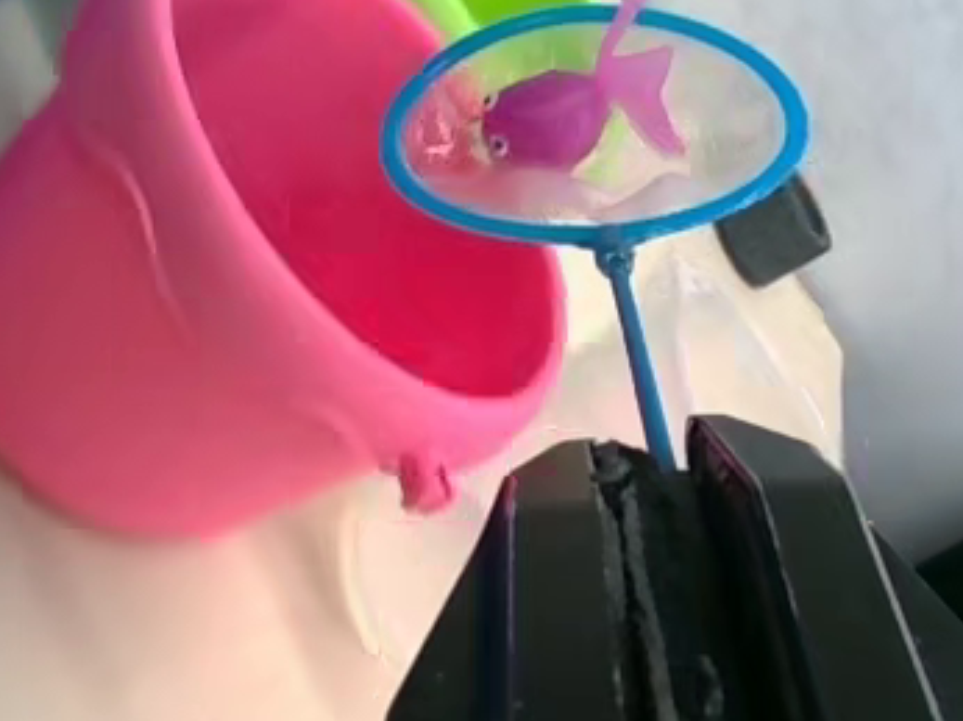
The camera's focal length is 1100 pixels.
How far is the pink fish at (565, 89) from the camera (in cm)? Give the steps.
Physical size ≈ 3.3 cm
Edge pixels: (481, 102), (666, 74)
Apparent size = sqrt((666 - 481)^2 + (102 - 74)^2) = 187 px
Depth = focal length * physical size / apparent size = 1100 * 3.3 / 187 = 19.4 cm
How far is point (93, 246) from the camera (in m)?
0.189
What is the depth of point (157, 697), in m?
0.236
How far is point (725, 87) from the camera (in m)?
0.186
